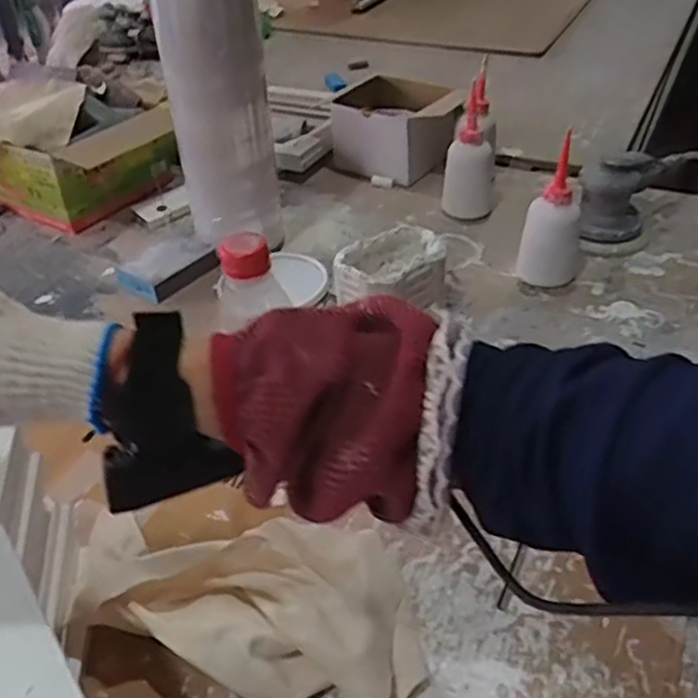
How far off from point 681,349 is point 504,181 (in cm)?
39.1

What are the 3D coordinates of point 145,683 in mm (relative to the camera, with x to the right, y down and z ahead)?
(-134, 219, 470)

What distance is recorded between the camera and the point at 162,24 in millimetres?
719

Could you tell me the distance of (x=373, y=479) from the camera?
0.301m

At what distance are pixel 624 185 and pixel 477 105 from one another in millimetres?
201

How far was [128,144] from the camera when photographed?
3.329 feet

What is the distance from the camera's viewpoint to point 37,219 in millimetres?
944

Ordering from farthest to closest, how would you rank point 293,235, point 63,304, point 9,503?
point 293,235
point 63,304
point 9,503

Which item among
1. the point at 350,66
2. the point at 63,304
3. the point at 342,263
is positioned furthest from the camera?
the point at 350,66

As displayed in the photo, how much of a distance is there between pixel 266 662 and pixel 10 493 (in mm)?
192

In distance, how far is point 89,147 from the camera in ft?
3.425

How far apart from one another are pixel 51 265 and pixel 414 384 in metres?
0.692

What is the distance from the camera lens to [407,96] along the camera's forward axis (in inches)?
41.54

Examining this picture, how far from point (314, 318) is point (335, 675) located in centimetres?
24.3

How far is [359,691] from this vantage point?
0.434 meters

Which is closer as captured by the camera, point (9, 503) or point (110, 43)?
point (9, 503)

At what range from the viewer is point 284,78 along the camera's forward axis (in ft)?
5.090

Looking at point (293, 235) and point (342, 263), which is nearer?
point (342, 263)

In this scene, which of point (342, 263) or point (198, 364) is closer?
point (198, 364)

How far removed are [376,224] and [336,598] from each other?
1.867 feet

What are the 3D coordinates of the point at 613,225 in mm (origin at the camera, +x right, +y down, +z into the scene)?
(317, -148, 858)

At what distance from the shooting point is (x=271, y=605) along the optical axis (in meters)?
0.469

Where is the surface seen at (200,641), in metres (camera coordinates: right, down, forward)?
(-0.092, 0.181, 0.444)
